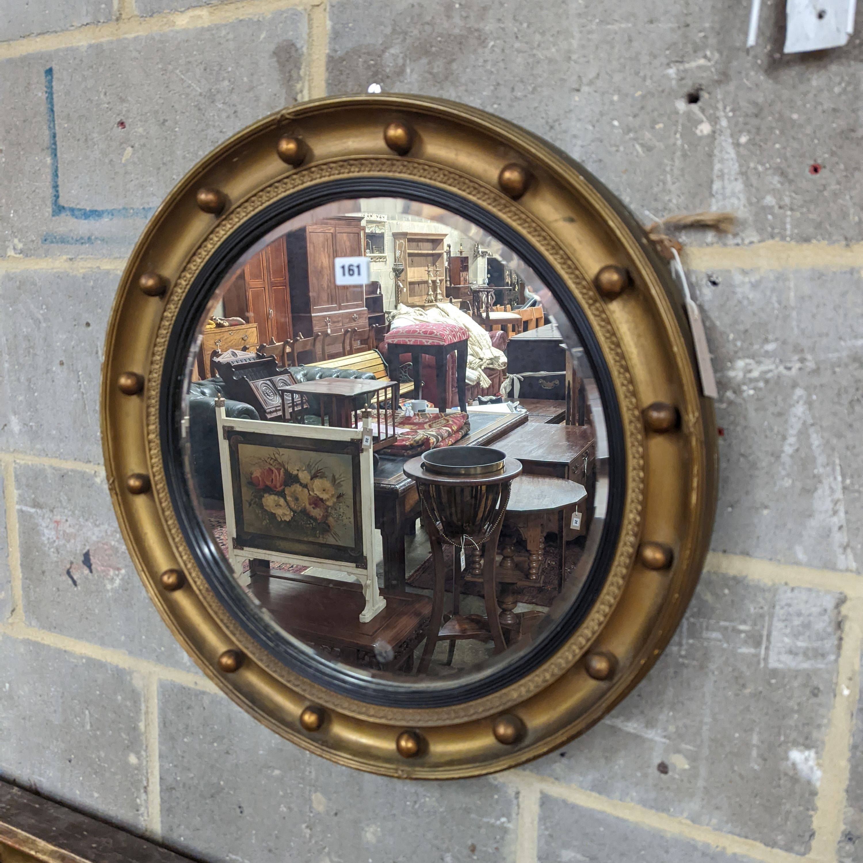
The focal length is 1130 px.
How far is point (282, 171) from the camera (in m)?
0.93
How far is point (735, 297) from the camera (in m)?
0.83
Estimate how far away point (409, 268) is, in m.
0.88
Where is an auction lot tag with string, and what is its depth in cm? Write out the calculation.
Pixel: (696, 331)
Edges: (673, 248), (713, 397)
Size in pixels = √((713 − 673)² + (397 − 248)²) = 154 px
Real size ≈ 11.2 cm
Depth = focal length × real size ÷ size in pixels = 1130 × 11.2 ÷ 154 = 82.2 cm
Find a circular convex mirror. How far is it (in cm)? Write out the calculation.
Pixel: (407, 432)
Edges: (299, 106), (521, 759)
Size in pixels = √((521 − 299)² + (759 − 106)²) = 690 px
Real size ≈ 55.9 cm
Depth = focal length × real size ÷ size in pixels = 1130 × 55.9 ÷ 690 = 91.5 cm
